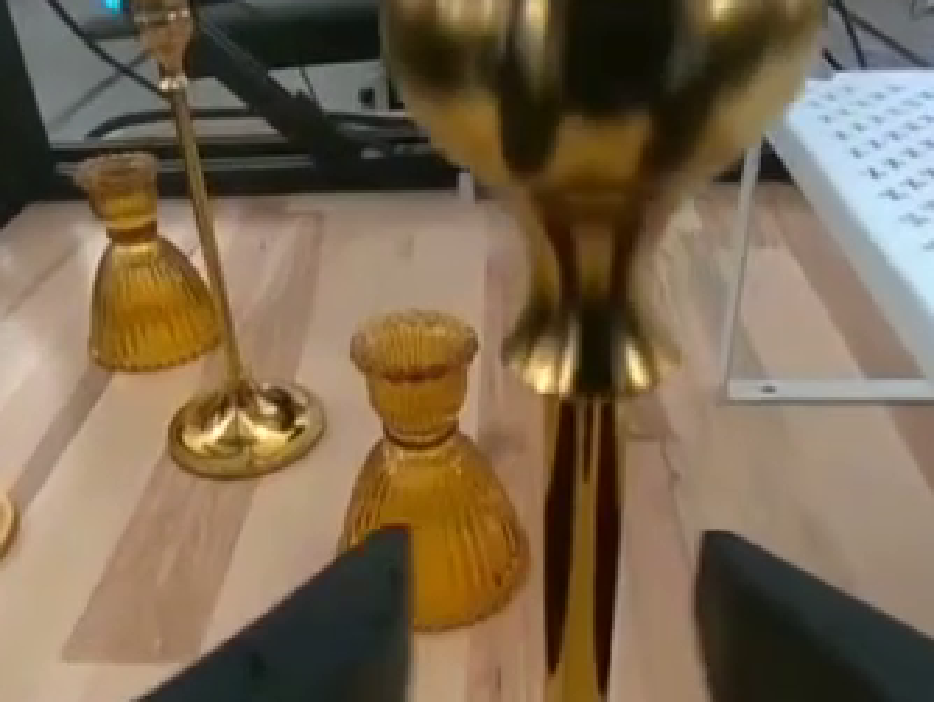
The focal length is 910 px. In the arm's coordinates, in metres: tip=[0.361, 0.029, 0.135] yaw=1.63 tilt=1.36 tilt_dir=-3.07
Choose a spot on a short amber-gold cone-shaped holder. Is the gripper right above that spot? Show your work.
Short amber-gold cone-shaped holder: at (429, 488)
Where the gripper would land: below the image
Error right in the image ~ -0.029 m
Error up in the image ~ 0.149 m
Image right, in the arm's axes = (cos(yaw), sin(yaw)) = (cos(1.63), sin(1.63)) = (-0.059, 0.998)
Image up, in the arm's axes = (-sin(yaw), cos(yaw)) = (-0.998, -0.059)
Move = error right * image right + error up * image up = -0.029 * (-0.059, 0.998) + 0.149 * (-0.998, -0.059) = (-0.147, -0.038) m
New position = tip + move = (0.361, 0.029) + (-0.147, -0.038) = (0.214, -0.009) m
Distance to move = sqrt((-0.147)**2 + (-0.038)**2) = 0.152 m
Lined up (within 0.02 m)? 0.152 >= 0.02, so no
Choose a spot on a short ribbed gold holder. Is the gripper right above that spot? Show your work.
Short ribbed gold holder: at (155, 331)
Where the gripper would land: below the image
Error right in the image ~ -0.169 m
Error up in the image ~ 0.306 m
Image right, in the arm's axes = (cos(yaw), sin(yaw)) = (cos(1.63), sin(1.63)) = (-0.059, 0.998)
Image up, in the arm's axes = (-sin(yaw), cos(yaw)) = (-0.998, -0.059)
Move = error right * image right + error up * image up = -0.169 * (-0.059, 0.998) + 0.306 * (-0.998, -0.059) = (-0.295, -0.187) m
New position = tip + move = (0.361, 0.029) + (-0.295, -0.187) = (0.066, -0.158) m
Distance to move = sqrt((-0.295)**2 + (-0.187)**2) = 0.349 m
Lined up (within 0.02 m)? 0.349 >= 0.02, so no
